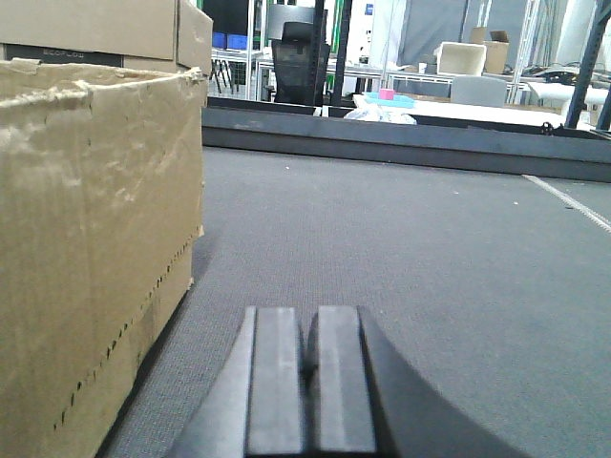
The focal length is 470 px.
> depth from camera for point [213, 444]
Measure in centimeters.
6.9 cm
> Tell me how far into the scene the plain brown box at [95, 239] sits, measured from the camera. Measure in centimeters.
19.7 cm
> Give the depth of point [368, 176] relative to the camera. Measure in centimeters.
89.1 cm
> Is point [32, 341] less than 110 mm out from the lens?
no
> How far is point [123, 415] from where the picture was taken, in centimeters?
26.3 cm
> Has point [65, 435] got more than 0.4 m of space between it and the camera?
no
